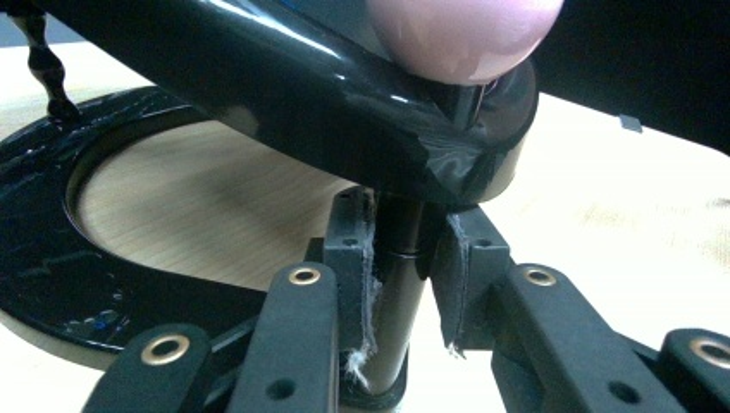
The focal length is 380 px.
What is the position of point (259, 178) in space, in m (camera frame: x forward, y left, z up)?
(0.245, 0.069, 0.019)

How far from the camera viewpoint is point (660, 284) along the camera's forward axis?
0.689 ft

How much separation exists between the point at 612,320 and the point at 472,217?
148 millimetres

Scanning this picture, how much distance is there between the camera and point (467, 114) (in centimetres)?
7.2

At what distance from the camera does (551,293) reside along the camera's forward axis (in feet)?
0.223

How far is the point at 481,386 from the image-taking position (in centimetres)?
14.7

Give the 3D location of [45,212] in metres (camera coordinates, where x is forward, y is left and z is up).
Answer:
(0.177, 0.153, -0.003)

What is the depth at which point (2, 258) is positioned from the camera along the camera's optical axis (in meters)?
0.153

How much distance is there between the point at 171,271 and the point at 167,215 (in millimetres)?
44

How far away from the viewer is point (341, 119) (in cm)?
6.8

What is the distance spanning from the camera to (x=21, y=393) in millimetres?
125

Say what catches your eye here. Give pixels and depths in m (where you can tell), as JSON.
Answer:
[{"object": "pink ball knob", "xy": [462, 33]}, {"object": "black post", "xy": [396, 284], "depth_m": 0.094}]

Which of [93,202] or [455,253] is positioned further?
[93,202]

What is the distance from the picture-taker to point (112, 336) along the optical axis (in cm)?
12.2

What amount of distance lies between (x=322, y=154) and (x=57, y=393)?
0.131 metres

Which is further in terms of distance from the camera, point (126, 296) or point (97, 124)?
point (97, 124)

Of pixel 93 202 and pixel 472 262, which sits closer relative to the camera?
pixel 472 262

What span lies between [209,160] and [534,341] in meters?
0.242
